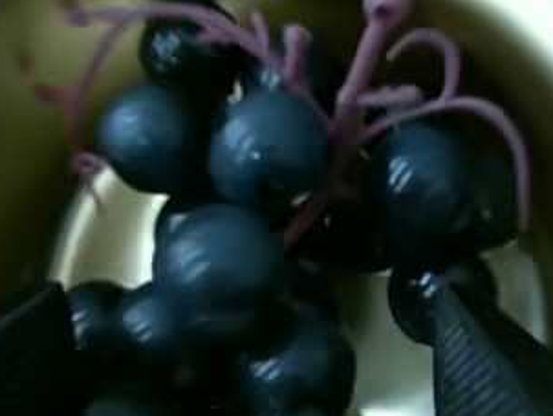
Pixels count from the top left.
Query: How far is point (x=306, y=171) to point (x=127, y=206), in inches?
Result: ~3.4 in
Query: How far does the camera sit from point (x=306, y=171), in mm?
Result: ~109 mm
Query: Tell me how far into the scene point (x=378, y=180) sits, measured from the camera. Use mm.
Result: ~113 mm
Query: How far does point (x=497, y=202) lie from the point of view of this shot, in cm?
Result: ~11.6 cm
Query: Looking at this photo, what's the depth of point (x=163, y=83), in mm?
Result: ~123 mm
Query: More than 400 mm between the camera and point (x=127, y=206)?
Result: no
